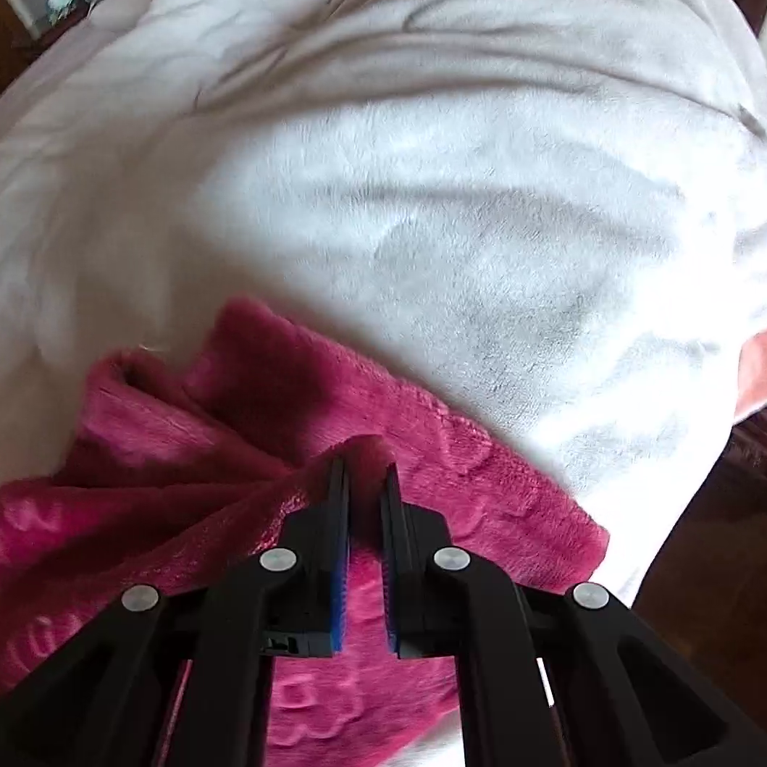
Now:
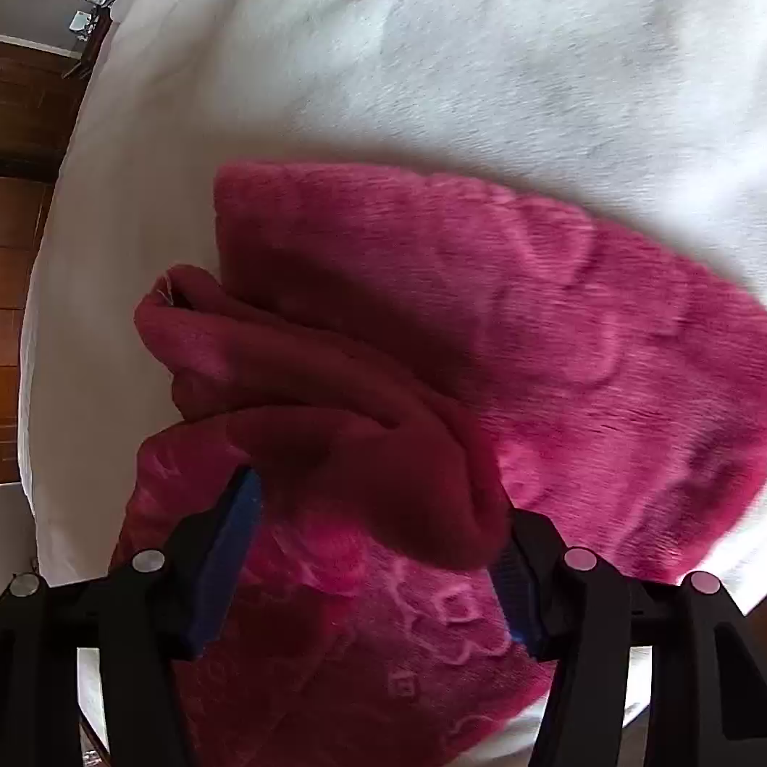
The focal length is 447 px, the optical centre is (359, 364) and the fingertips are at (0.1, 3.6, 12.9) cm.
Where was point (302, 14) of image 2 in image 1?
[326, 183]
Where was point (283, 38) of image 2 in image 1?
[301, 194]
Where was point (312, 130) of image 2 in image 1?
[295, 285]
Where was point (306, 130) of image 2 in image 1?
[290, 283]
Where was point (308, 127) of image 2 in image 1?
[293, 281]
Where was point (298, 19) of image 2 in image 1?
[320, 186]
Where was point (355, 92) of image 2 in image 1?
[343, 275]
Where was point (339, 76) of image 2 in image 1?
[334, 255]
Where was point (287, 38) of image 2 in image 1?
[305, 196]
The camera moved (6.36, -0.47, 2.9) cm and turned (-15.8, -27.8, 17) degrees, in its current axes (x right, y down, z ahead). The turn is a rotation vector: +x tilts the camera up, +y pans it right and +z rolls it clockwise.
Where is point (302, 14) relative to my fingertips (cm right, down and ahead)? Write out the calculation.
Match in image 1: (326, 183)
Lens distortion: noticeable, but triangulation still works here
With the camera's turn undone = (326, 183) rotated by (15.8, 27.8, -17) degrees = (477, -14)
Parallax in x = 477 - 302 = 175 px
Pixels from centre = 477 - 359 = 118 px
Depth = (focal length * move right - pixels from centre * move ahead) / parallax = (447 * 6.36 - 118 * 2.9) / 175 = (2842.92 - 342.2) / 175 = 2500.72 / 175 = 14.3 cm
Right of the camera: about -2.4 cm
Down from the camera: about -14.7 cm
Offset = (right, down, depth) - fingertips = (-2.4, -14.7, 14.3) - (0.1, 3.6, 12.9) = (-2.5, -18.3, 1.4) cm
If I closed now, would that point be between the fingertips? no
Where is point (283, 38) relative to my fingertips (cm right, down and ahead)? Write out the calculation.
Match in image 1: (301, 194)
Lens distortion: noticeable, but triangulation still works here
With the camera's turn undone = (301, 194) rotated by (15.8, 27.8, -17) degrees = (452, 19)
Parallax in x = 452 - 283 = 169 px
Pixels from centre = 452 - 359 = 93 px
Depth = (focal length * move right - pixels from centre * move ahead) / parallax = (447 * 6.36 - 93 * 2.9) / 169 = (2842.92 - 269.7) / 169 = 2573.22 / 169 = 15.2 cm
Right of the camera: about -3.3 cm
Down from the camera: about -14.0 cm
Offset = (right, down, depth) - fingertips = (-3.3, -14.0, 15.2) - (0.1, 3.6, 12.9) = (-3.4, -17.6, 2.3) cm
If I closed now, would that point be between the fingertips? no
